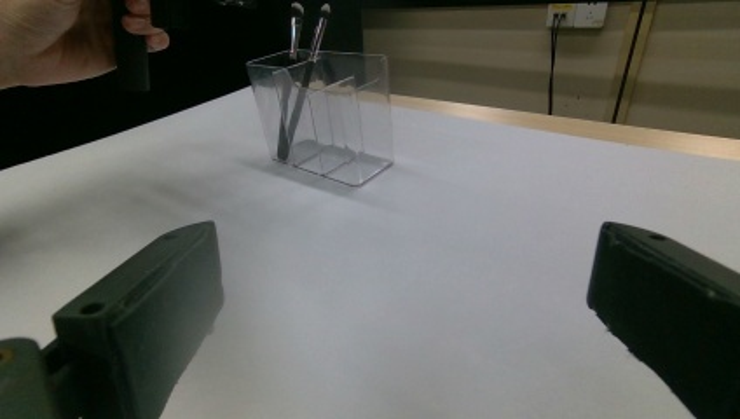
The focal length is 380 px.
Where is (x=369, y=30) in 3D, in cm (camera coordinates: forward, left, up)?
(166.3, 0.1, 78.4)

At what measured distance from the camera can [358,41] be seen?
4.439 feet

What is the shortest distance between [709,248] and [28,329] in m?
0.420

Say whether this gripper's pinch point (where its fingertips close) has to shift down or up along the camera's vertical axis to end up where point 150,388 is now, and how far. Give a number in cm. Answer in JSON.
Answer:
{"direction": "down", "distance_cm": 2.3}

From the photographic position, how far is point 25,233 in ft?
1.084

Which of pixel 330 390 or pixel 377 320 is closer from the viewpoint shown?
pixel 330 390

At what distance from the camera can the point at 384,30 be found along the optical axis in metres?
1.621

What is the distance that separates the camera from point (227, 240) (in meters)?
0.291

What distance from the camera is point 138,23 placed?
30.5cm

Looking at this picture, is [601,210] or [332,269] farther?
[601,210]

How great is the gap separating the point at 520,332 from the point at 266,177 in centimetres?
27.0

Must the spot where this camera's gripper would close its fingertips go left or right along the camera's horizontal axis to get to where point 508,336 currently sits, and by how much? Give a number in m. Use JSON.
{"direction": "right", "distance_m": 0.062}

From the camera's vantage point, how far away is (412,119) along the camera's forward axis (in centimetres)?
46.1

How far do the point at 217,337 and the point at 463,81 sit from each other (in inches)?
59.98

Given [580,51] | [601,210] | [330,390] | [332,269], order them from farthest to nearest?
[580,51]
[601,210]
[332,269]
[330,390]

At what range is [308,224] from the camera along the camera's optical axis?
29.8cm

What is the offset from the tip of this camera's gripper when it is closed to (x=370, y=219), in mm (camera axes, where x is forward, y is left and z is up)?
(183, 8, -1)

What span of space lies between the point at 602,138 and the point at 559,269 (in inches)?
10.16

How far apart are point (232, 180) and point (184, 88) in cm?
66.4

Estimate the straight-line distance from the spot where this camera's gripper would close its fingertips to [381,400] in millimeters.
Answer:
101

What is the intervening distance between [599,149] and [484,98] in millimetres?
1261

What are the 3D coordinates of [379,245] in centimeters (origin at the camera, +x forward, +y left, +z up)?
(26.7, -0.7, -2.6)

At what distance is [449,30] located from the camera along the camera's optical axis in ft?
4.814

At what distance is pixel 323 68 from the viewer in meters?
0.364

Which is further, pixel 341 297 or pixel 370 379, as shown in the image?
pixel 341 297

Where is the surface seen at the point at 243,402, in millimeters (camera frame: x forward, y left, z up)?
(179, 60, -92)

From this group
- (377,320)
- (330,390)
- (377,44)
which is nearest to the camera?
(330,390)
